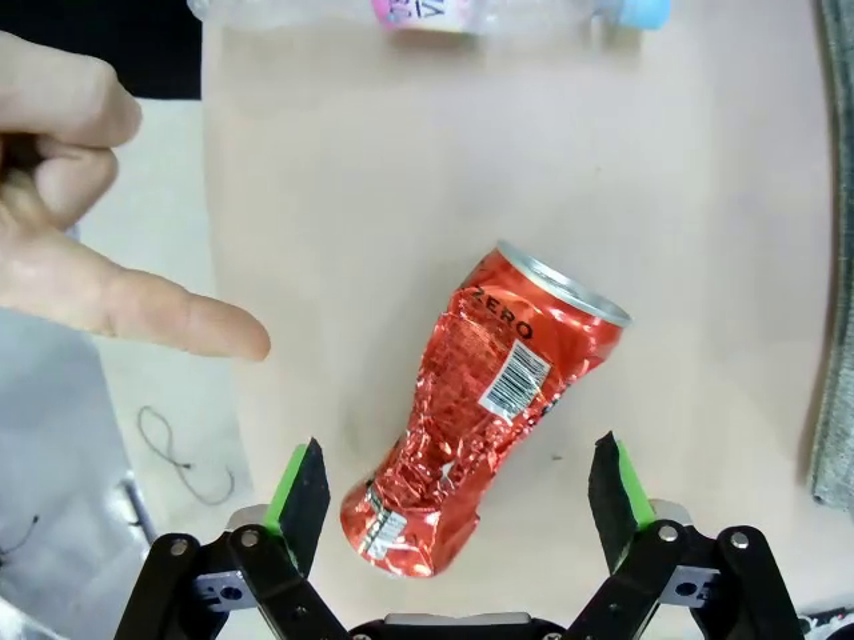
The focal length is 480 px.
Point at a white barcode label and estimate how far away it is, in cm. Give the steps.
Pixel: (517, 383)
Endpoints: (499, 372), (535, 394)
Size in pixels = sqrt((535 - 499)**2 + (394 - 372)**2) = 42 px
Physical size ~ 1.3 cm
Depth = focal length * physical size / size in pixels = 480 * 1.3 / 42 = 14.9 cm
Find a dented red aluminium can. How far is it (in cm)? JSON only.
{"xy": [521, 332], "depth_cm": 13.7}
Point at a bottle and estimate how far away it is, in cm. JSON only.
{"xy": [458, 16], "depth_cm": 13.3}
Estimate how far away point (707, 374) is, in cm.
17.5
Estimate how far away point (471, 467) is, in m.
0.15
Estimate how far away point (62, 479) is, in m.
1.32
